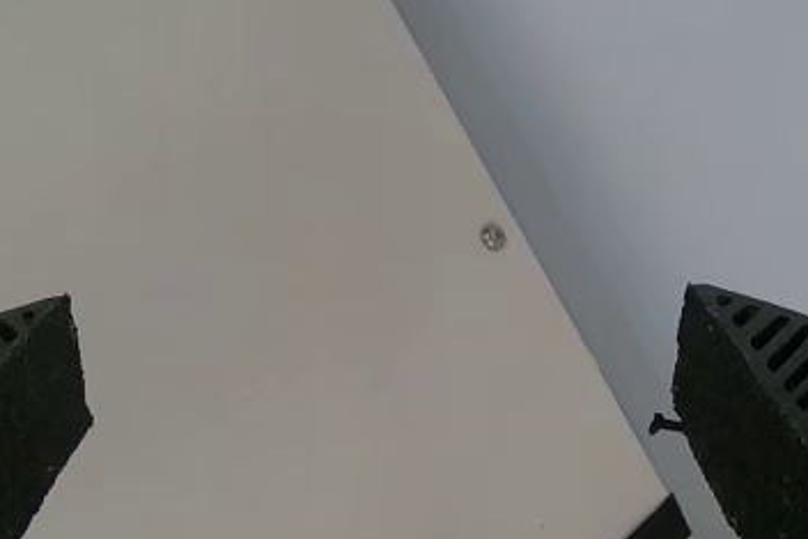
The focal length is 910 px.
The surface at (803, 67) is 14 cm above the table.
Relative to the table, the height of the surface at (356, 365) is 0 cm.
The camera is 35 cm above the table.
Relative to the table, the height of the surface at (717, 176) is 8 cm.
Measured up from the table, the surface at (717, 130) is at 9 cm.
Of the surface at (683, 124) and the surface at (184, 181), the surface at (184, 181) is lower.
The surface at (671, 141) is 7 cm above the table.
